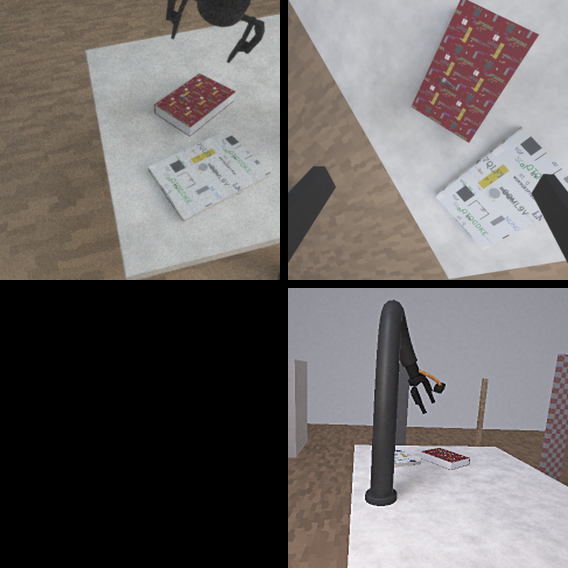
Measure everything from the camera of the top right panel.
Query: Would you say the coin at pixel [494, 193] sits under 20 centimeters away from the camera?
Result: No
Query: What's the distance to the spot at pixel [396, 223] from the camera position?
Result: Approx. 140.9 centimeters
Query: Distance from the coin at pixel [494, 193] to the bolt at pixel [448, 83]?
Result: Approx. 20.9 centimeters
